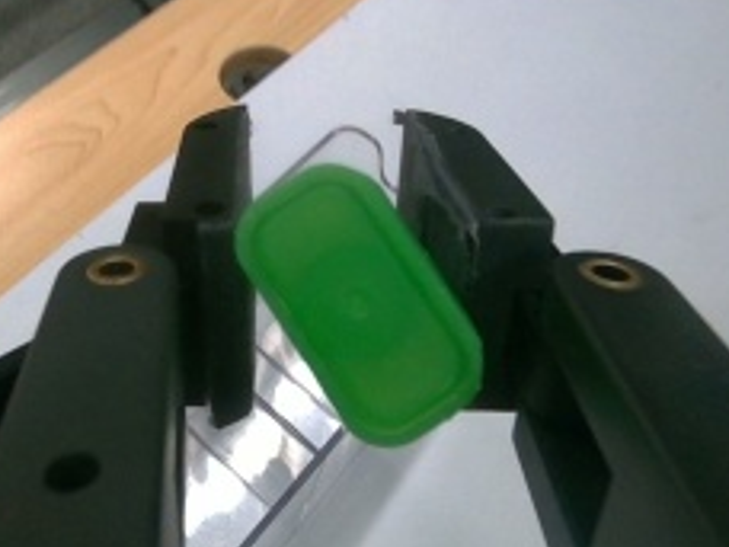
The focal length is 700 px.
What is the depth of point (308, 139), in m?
0.35
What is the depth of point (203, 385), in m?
0.09
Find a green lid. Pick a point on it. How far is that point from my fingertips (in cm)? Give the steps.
Where the fingertips would meet: at (309, 203), depth: about 10.8 cm
Green lid: at (340, 273), depth: about 8.2 cm
Ahead = object depth - fingertip depth = 8.2 - 10.8 = -2.6 cm
Right of the fingertips: about 0.3 cm
Down from the fingertips: about 0.9 cm
Total distance = sqrt(ahead^2 + right^2 + down^2) = sqrt((-2.6)^2 + 0.3^2 + 0.9^2) = 2.8 cm
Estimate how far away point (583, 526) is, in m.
0.07
